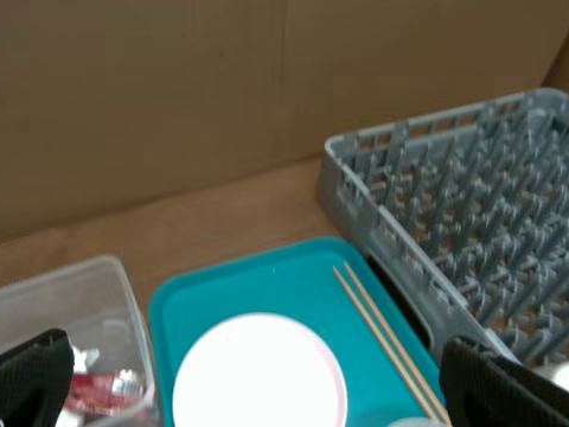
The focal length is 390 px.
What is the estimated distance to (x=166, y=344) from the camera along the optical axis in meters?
0.468

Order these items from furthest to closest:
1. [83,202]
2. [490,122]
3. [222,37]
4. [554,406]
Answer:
[490,122] > [83,202] > [222,37] > [554,406]

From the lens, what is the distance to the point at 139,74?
506 mm

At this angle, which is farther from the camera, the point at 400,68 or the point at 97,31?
the point at 400,68

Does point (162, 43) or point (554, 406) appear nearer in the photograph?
point (554, 406)

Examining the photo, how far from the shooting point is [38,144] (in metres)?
0.511

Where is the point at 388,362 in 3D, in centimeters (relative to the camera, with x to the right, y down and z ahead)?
(12.2, 17.6, 46.4)

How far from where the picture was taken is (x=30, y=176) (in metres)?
0.535

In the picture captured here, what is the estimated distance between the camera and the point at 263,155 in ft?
2.278

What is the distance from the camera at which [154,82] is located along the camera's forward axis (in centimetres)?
52.2

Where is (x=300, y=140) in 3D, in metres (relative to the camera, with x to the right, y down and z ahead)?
(0.028, -0.133, 0.707)

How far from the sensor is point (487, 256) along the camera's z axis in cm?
56.3

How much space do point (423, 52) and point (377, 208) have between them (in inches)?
13.78

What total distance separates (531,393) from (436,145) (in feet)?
2.261

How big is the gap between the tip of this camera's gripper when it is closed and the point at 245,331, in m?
0.393

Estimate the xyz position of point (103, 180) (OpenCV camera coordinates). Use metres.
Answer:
(-0.287, -0.052, 0.591)

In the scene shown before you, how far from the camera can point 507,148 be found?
0.720 metres

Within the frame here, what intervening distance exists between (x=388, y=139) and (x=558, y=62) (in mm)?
514

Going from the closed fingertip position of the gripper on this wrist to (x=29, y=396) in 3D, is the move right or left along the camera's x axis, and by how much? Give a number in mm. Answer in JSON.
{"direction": "left", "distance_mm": 45}

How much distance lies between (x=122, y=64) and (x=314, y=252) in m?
0.371

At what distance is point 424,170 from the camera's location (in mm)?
682

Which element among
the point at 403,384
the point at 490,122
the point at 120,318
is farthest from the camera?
the point at 490,122

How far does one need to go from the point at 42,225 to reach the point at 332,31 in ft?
1.814

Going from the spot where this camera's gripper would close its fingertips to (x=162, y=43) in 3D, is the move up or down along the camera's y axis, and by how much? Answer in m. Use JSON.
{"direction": "up", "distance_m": 0.257}

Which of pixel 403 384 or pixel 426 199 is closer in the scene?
pixel 403 384

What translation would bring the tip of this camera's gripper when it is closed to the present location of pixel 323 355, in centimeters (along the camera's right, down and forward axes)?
(5.2, 13.1, 35.6)

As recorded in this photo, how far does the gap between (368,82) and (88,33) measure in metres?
0.449
